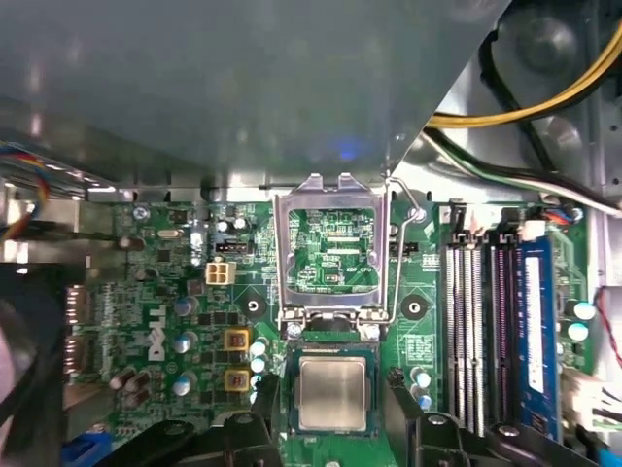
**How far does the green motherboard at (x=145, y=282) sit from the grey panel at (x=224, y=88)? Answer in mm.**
129 mm

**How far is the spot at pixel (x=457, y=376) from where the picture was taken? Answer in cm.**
17.2 cm

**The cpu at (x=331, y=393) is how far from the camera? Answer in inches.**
6.8 in

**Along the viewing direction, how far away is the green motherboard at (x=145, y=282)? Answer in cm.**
18.5 cm

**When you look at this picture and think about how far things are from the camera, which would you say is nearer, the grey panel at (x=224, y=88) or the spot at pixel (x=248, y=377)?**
The grey panel at (x=224, y=88)

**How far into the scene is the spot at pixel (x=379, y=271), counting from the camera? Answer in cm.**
16.8 cm

